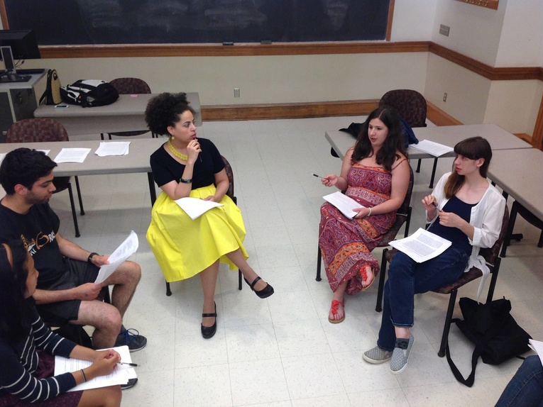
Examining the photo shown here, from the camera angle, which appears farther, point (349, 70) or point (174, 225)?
point (349, 70)

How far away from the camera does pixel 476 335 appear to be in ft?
8.47

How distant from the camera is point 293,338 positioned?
2689 mm

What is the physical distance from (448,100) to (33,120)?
4.34 metres

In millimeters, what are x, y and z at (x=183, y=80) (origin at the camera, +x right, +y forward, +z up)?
(-1038, 5774, 1452)

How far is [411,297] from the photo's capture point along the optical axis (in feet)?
7.89

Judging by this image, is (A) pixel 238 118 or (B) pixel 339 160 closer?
(B) pixel 339 160

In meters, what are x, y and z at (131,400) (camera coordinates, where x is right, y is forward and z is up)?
(-0.66, 2.32, -0.93)

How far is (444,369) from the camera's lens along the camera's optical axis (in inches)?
98.4

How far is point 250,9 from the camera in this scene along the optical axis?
557 centimetres

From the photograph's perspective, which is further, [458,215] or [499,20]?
[499,20]

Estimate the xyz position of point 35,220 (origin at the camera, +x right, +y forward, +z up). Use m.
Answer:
(-1.07, 2.22, -0.08)

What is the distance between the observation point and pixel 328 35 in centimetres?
584

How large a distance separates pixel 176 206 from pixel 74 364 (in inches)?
41.3

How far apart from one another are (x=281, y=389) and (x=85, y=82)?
3216mm

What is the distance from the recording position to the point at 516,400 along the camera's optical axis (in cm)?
195

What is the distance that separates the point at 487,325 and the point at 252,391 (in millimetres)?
1261

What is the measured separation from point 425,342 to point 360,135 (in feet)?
4.12

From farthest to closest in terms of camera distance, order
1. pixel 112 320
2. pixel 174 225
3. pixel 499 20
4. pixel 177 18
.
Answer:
1. pixel 177 18
2. pixel 499 20
3. pixel 174 225
4. pixel 112 320

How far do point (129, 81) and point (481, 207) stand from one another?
347 cm

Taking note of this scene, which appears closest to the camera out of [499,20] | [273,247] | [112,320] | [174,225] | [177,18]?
[112,320]

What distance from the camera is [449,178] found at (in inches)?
103

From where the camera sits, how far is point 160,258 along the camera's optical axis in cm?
277
